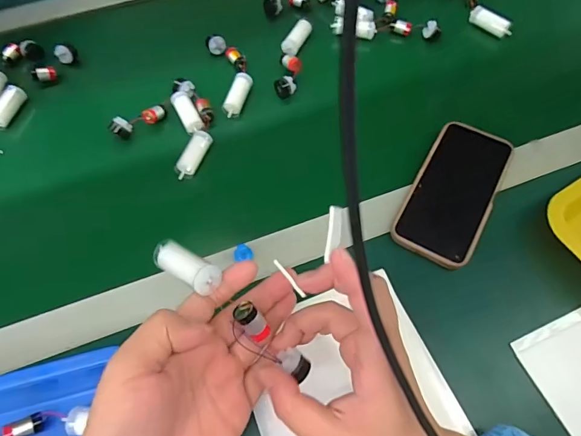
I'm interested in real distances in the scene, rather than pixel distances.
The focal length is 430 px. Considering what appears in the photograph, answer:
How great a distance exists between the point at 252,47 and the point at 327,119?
141 mm

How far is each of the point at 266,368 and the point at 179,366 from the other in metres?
0.058

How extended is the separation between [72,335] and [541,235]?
0.476m

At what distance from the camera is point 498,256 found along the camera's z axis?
0.394 metres

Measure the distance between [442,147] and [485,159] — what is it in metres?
0.045

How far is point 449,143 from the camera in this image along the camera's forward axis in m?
0.455

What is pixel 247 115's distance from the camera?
20.01 inches

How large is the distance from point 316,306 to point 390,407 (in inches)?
3.22

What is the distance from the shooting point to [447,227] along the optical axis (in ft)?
1.354

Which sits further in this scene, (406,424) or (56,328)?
(56,328)

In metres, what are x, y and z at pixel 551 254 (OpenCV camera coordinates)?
(0.236, 0.033, 0.386)

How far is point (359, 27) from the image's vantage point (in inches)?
21.55

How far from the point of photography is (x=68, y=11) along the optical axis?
63.2 centimetres

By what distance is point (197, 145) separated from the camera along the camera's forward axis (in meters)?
0.461

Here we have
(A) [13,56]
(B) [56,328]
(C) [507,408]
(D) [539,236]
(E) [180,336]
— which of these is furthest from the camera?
(A) [13,56]

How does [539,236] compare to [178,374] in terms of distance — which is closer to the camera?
[178,374]

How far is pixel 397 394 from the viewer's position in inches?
9.25

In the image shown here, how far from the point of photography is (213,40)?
533 millimetres

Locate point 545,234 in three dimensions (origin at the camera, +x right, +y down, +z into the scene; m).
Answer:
(0.234, 0.015, 0.392)

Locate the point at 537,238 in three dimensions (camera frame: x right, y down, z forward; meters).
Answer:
(0.228, 0.019, 0.393)

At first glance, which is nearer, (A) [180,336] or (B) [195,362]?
(A) [180,336]

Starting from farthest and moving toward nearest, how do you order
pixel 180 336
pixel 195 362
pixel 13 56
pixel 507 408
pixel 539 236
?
pixel 13 56
pixel 539 236
pixel 507 408
pixel 195 362
pixel 180 336

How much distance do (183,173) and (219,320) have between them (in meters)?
0.214
